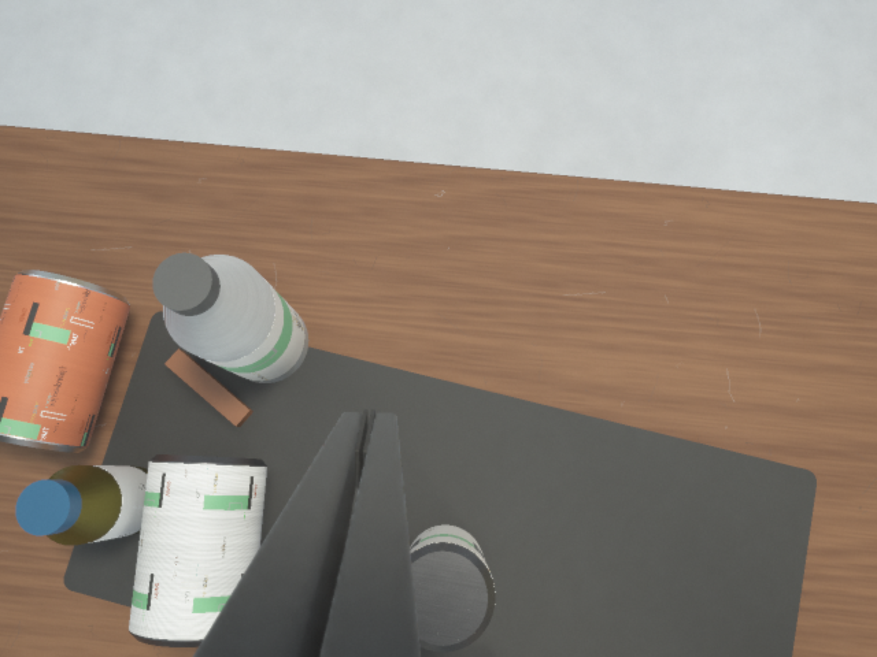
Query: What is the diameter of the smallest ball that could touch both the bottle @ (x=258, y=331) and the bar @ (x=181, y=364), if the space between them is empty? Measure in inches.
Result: 0.5in
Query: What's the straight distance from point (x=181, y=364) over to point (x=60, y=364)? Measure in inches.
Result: 3.1in
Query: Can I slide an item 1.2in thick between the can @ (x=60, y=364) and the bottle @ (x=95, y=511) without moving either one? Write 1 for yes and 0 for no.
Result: 0
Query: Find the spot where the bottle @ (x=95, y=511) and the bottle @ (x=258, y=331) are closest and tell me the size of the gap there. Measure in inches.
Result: 3.6in
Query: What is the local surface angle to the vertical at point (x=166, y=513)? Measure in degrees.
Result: 72 degrees
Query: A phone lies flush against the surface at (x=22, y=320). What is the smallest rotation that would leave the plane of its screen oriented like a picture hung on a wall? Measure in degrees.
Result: 82 degrees
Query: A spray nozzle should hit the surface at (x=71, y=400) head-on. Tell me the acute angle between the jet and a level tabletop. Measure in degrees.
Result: 30 degrees
